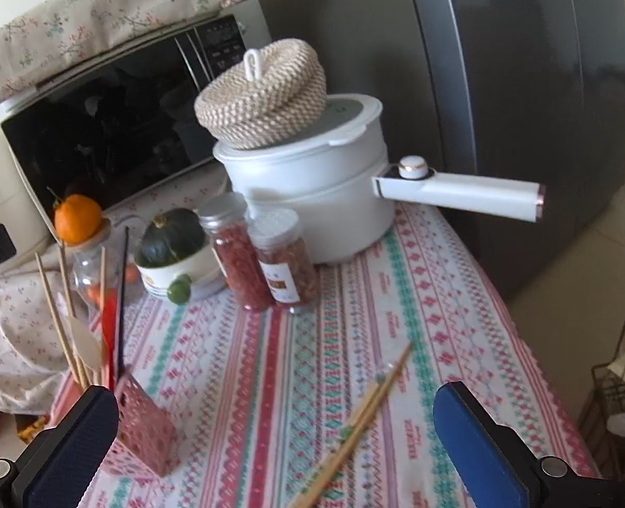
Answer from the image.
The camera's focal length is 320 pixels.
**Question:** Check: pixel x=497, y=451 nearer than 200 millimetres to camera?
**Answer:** Yep

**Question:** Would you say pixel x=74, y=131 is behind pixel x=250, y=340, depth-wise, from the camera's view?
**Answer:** Yep

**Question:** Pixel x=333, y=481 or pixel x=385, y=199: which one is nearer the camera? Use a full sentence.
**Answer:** Of pixel x=333, y=481 and pixel x=385, y=199, the lower depth value goes to pixel x=333, y=481.

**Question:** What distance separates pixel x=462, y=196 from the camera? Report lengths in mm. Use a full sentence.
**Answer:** Looking through the camera, pixel x=462, y=196 is about 414 millimetres away.

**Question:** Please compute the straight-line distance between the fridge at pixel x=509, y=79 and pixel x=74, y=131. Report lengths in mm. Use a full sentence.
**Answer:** The vector from the fridge at pixel x=509, y=79 to pixel x=74, y=131 has a length of 722 millimetres.

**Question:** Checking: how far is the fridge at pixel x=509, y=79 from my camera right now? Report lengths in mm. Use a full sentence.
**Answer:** The fridge at pixel x=509, y=79 has a depth from the camera of 512 millimetres.

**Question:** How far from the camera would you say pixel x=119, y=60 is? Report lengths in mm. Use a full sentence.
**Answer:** Looking through the camera, pixel x=119, y=60 is about 512 millimetres away.

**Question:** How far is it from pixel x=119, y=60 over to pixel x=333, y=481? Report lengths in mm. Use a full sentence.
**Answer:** From pixel x=119, y=60 to pixel x=333, y=481 it is 657 millimetres.

